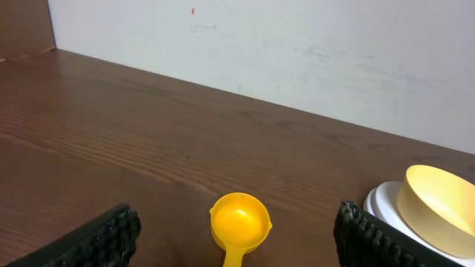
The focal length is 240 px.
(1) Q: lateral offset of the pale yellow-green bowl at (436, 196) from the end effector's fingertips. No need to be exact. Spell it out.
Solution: right by twenty-seven centimetres
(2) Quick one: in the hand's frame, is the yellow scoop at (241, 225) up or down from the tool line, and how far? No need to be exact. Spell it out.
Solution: down by fourteen centimetres
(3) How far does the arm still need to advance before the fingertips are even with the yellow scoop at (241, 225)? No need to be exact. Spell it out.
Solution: thirteen centimetres
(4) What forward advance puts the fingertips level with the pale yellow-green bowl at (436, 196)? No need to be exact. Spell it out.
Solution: eighteen centimetres
